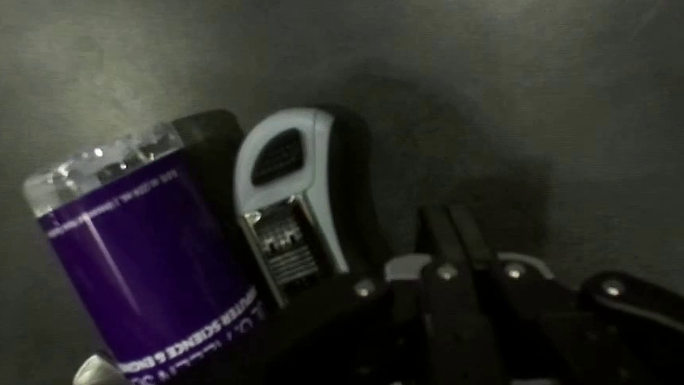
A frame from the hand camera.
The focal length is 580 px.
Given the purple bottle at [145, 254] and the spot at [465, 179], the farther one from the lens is the spot at [465, 179].
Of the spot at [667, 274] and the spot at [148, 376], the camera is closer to the spot at [148, 376].
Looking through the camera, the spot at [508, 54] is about 18.6 cm away.
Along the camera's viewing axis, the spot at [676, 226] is 19.4 cm out.
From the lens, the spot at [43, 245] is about 21.2 cm away.
